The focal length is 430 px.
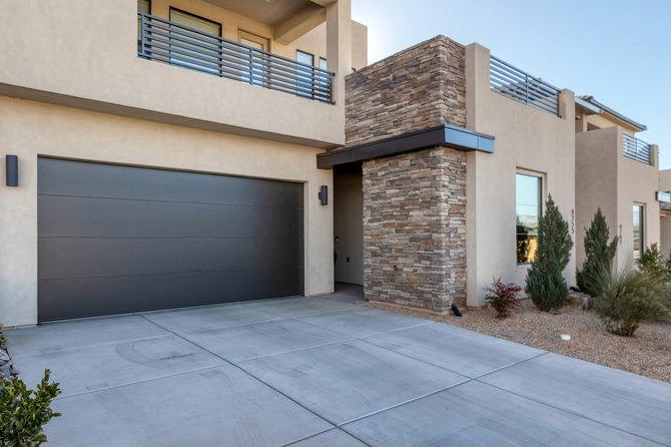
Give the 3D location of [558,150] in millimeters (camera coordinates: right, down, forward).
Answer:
(5587, -1809, 11354)

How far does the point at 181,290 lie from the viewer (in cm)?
860

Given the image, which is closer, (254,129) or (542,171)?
(254,129)

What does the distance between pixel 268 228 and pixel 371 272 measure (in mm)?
2618

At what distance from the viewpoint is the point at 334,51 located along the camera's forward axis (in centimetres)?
1061

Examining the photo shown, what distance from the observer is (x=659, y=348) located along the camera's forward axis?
6.27 meters

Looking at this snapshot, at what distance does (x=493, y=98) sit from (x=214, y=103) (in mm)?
5802

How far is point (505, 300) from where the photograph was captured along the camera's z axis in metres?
8.23

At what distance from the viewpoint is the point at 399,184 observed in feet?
30.4

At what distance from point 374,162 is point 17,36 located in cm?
685

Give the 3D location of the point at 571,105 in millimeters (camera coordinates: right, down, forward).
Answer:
(6271, -3120, 12140)

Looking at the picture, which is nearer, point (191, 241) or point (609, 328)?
point (609, 328)

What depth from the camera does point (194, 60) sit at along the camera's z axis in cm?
855

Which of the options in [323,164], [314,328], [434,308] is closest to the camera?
[314,328]

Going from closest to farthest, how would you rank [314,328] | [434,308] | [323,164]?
[314,328]
[434,308]
[323,164]

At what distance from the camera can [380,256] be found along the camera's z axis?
9642 millimetres

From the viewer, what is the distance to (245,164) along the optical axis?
9.53 m

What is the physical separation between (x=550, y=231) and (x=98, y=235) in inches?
350

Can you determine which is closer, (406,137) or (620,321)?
(620,321)

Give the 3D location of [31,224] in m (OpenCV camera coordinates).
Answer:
(-5.13, 0.03, 6.87)

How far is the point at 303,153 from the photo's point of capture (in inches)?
414

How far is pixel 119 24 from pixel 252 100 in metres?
2.69

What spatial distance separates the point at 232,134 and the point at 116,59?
2.65 metres
